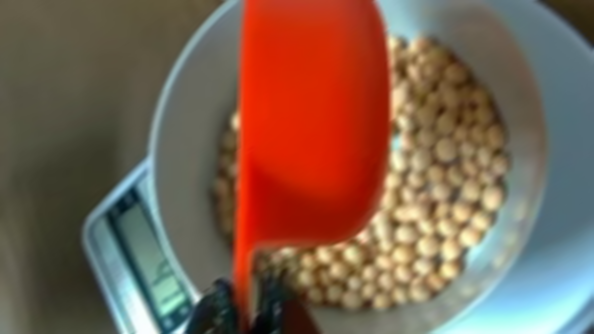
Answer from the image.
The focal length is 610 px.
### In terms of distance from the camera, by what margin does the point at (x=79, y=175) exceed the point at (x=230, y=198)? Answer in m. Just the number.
0.103

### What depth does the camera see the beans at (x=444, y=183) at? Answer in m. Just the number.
0.199

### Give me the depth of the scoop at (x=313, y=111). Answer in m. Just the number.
0.095

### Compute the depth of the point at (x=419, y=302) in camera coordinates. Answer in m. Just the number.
0.195

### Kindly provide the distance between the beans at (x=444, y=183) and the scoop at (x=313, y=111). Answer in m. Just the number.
0.114

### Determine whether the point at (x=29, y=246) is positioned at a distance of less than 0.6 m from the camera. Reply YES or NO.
YES.

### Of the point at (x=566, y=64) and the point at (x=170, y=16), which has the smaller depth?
point at (x=566, y=64)

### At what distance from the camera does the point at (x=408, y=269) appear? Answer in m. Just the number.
0.201

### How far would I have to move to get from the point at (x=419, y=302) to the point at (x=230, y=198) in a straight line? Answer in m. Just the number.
0.072

